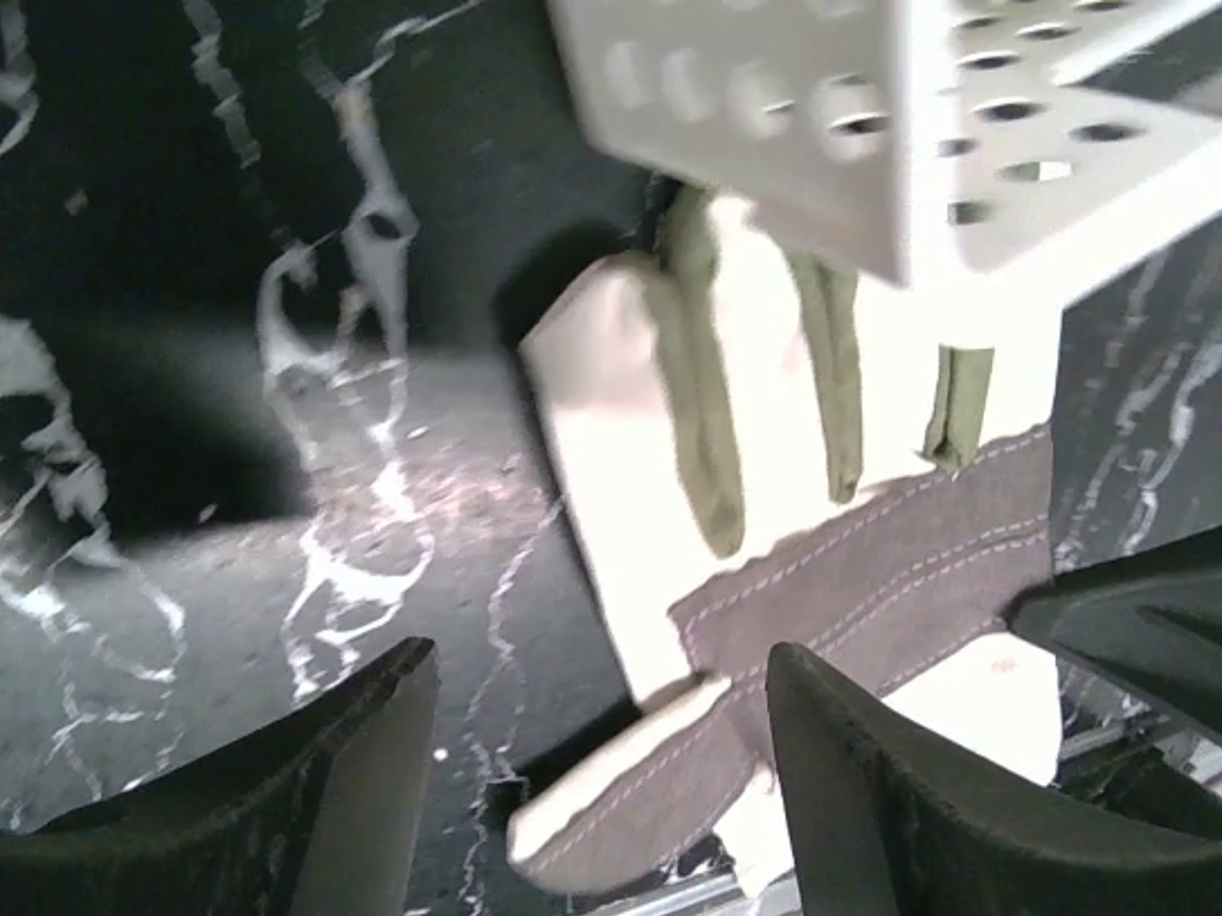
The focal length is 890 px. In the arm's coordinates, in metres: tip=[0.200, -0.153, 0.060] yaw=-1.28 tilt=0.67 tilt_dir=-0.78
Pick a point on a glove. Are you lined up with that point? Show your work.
Glove: at (786, 471)
Spot straight below the gripper: (468, 533)
Offset right in the image ≈ 0.078 m
Offset up in the image ≈ -0.002 m
Image right, in the arm's axes = (cos(yaw), sin(yaw)) = (cos(-1.28), sin(-1.28)) = (0.287, -0.958)
Image up, in the arm's axes = (-sin(yaw), cos(yaw)) = (0.958, 0.287)
Move = offset right × image right + offset up × image up = 0.078 × (0.287, -0.958) + (-0.002) × (0.958, 0.287) = (0.020, -0.075) m
New position = tip + move = (0.200, -0.153) + (0.020, -0.075) = (0.220, -0.228) m
Distance to move = √(0.020² + (-0.075)²) = 0.078 m
Lined up (within 0.02 m)? 0.078 ≥ 0.02, so no
